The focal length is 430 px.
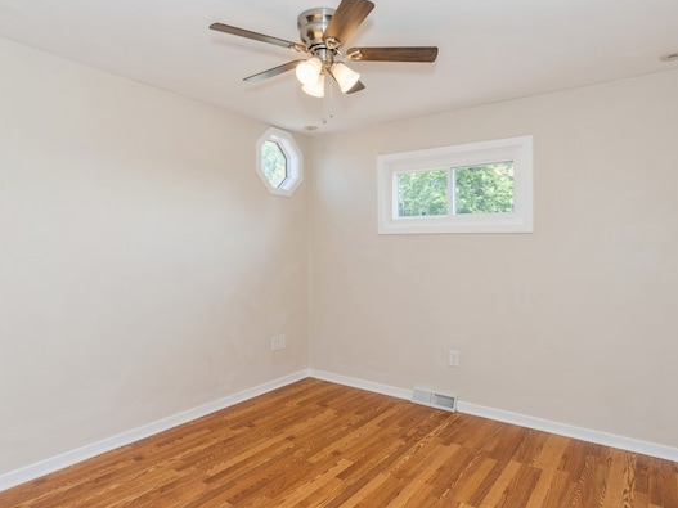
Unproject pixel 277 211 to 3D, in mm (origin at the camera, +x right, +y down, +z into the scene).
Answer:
(-589, -407, 4152)

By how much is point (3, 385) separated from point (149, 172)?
155 centimetres

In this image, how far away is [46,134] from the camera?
2577mm

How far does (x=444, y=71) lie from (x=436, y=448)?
2476 mm

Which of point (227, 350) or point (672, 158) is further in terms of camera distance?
point (227, 350)

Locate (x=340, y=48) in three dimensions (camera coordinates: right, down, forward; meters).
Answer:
(0.01, -0.98, 2.06)

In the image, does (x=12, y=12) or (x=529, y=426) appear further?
(x=529, y=426)

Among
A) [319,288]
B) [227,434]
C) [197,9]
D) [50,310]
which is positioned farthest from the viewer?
[319,288]

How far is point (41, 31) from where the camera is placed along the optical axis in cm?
232

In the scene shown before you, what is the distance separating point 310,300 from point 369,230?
39.3 inches

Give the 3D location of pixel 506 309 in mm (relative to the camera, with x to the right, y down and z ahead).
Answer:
(1291, 426, 3329)

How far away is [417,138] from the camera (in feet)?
12.4

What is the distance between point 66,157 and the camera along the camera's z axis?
2.67 meters

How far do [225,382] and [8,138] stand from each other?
230 cm

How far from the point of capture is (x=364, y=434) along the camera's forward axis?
3.13m

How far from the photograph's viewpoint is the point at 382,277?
4000 millimetres

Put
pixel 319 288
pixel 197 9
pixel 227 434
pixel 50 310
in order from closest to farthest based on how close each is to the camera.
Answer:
pixel 197 9
pixel 50 310
pixel 227 434
pixel 319 288

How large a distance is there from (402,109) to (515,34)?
1.36 meters

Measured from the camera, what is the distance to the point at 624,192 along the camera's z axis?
2.84 metres

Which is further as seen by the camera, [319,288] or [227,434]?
[319,288]

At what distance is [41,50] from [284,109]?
1643 millimetres

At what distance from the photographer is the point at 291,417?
135 inches

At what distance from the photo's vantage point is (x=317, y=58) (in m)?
2.06
